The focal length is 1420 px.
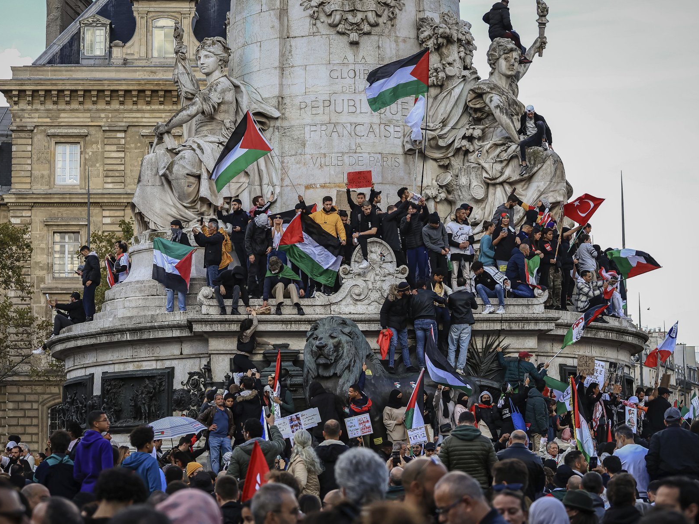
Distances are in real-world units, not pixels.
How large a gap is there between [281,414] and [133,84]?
37.8m

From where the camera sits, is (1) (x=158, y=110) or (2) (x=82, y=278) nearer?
(2) (x=82, y=278)

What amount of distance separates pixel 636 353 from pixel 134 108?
106 feet

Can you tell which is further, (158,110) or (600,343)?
(158,110)

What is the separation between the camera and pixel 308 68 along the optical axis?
96.4 ft

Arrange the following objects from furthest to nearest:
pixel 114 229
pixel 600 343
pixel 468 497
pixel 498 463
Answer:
1. pixel 114 229
2. pixel 600 343
3. pixel 498 463
4. pixel 468 497

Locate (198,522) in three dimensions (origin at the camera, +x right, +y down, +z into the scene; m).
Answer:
(-0.78, 1.35, 7.37)

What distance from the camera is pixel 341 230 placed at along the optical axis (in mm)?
26490

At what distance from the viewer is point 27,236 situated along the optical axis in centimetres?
5789

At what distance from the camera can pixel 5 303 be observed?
51.1 meters

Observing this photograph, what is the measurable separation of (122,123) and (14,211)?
5.73 metres

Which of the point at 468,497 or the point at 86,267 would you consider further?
the point at 86,267

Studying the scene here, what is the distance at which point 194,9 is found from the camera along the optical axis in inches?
2417

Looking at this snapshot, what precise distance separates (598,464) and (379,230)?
780 cm

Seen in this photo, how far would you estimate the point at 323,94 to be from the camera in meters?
29.2

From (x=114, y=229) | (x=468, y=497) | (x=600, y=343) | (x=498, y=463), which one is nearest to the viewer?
(x=468, y=497)

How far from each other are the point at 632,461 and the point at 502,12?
1754cm

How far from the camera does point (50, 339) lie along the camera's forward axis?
97.1 ft

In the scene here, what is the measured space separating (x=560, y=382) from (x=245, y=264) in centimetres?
641

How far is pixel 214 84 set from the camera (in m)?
29.0

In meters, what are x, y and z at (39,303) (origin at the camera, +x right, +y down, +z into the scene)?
(-12.42, 1.67, 57.13)

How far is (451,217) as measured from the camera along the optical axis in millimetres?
28661

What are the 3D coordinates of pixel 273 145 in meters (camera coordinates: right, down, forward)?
(-1.55, -2.38, 29.19)
